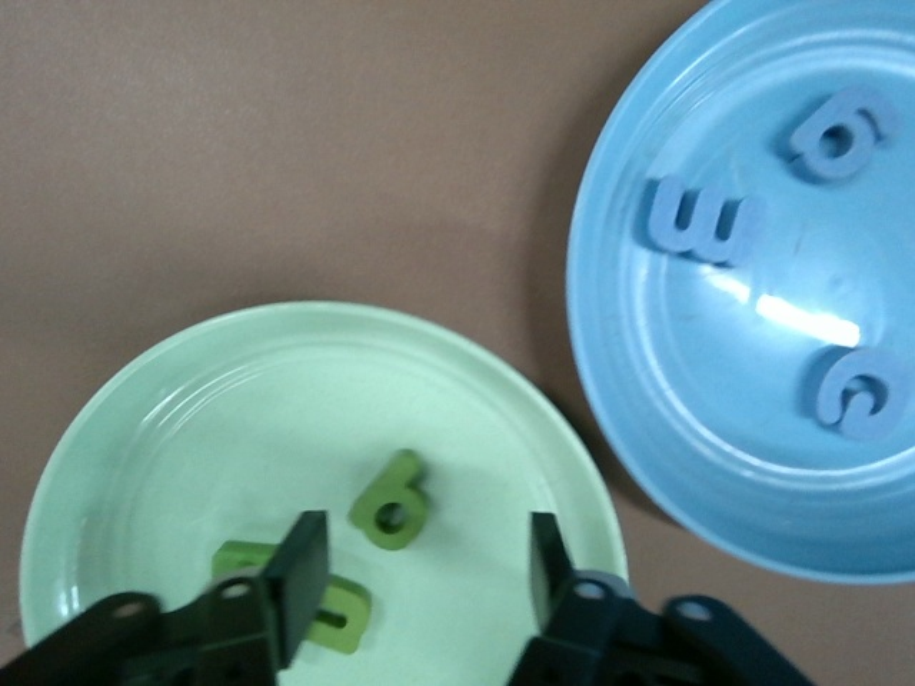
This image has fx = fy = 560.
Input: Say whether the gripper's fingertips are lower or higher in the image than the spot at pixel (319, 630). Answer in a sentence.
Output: In the image, the gripper's fingertips appear higher than the spot at pixel (319, 630).
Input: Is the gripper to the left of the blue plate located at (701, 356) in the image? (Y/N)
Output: Y.
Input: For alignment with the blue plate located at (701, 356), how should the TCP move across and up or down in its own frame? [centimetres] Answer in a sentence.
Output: You'd move 9.3 cm right and 5.7 cm up.
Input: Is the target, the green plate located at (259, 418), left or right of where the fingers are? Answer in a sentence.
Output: It's left for the green plate located at (259, 418).
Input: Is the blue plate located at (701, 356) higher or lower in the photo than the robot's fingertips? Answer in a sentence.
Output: In the photo, the blue plate located at (701, 356) appears higher than the robot's fingertips.
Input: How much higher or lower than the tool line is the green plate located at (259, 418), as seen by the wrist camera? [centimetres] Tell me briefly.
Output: 3.5 cm up.
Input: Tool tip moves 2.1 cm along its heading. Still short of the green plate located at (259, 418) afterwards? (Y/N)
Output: Y.
